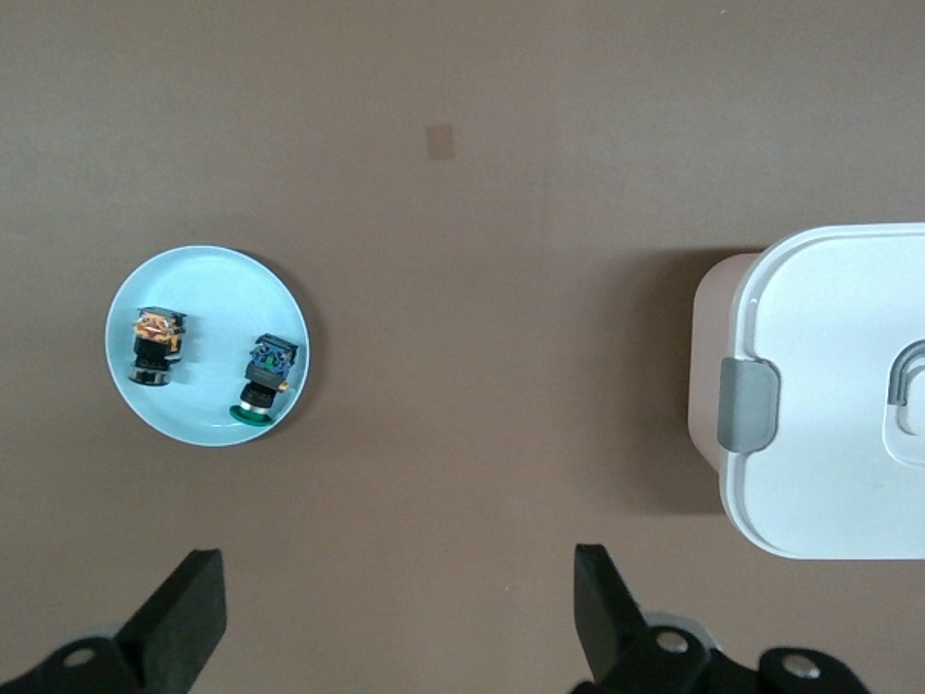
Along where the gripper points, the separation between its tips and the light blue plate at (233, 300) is 38.1 cm.
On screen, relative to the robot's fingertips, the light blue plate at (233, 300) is higher.
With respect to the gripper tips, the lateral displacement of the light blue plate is 17.9 cm left.
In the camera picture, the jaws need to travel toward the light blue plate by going up.
